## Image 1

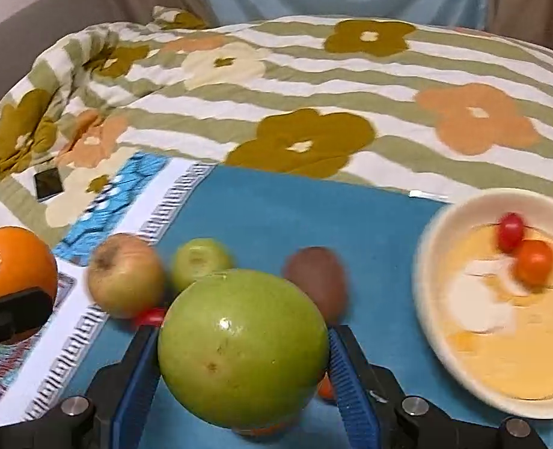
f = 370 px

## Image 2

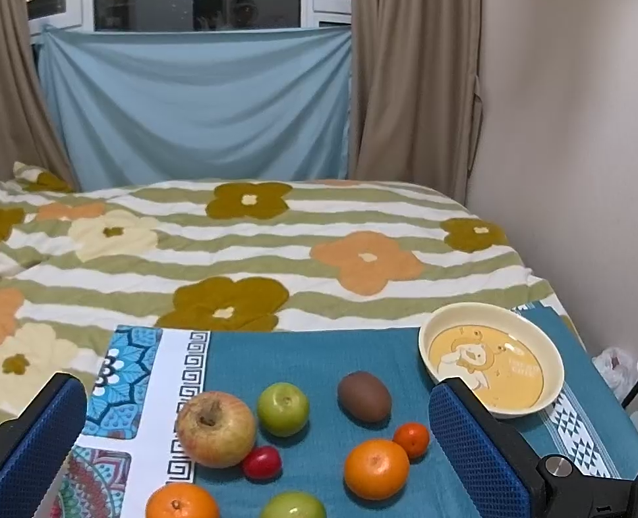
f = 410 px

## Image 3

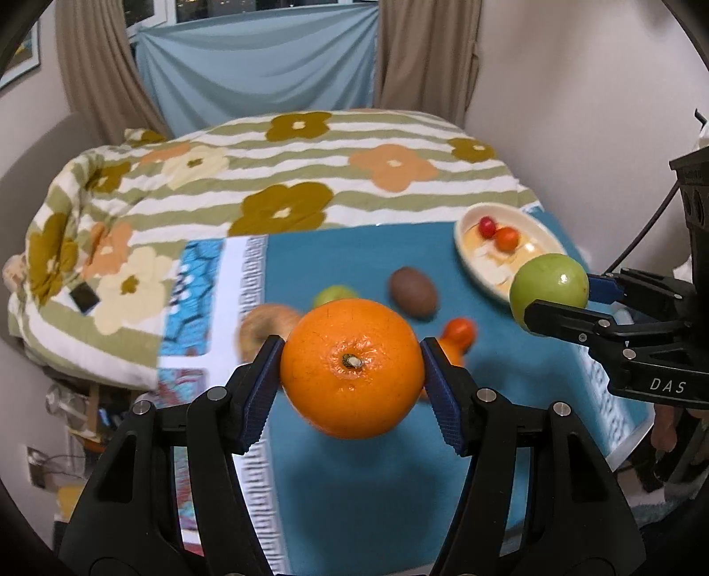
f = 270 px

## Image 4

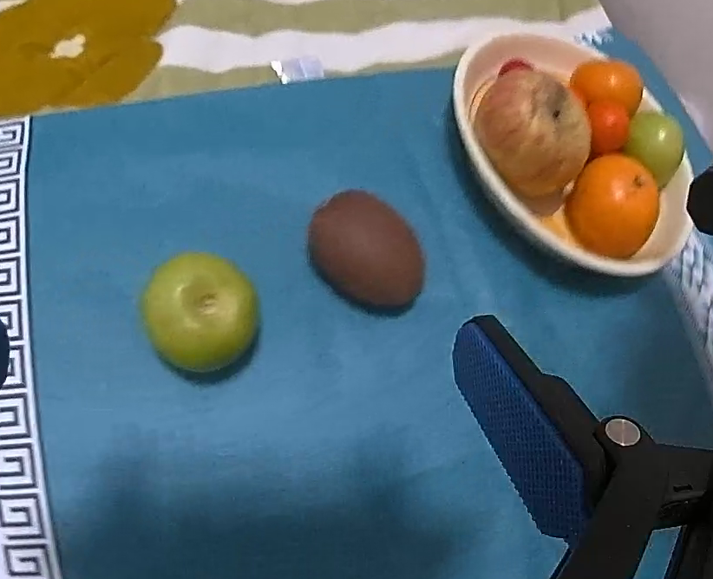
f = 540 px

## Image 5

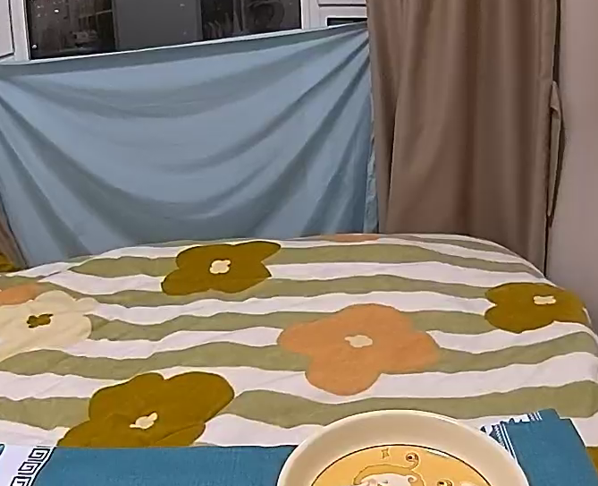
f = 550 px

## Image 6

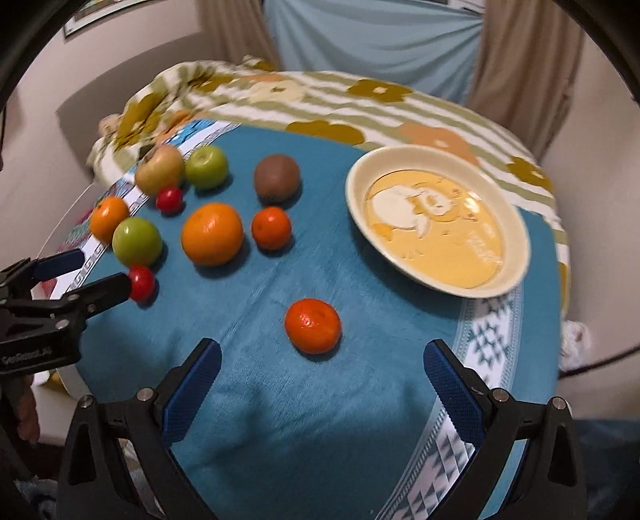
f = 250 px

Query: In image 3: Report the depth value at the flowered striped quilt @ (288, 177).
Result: 77.9 cm
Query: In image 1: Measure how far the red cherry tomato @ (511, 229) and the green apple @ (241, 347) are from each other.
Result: 27.5 cm
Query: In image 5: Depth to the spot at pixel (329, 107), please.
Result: 165.2 cm
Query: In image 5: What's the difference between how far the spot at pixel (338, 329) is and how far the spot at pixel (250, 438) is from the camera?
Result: 27.5 cm
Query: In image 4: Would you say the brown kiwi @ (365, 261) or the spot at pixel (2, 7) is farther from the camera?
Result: The spot at pixel (2, 7)
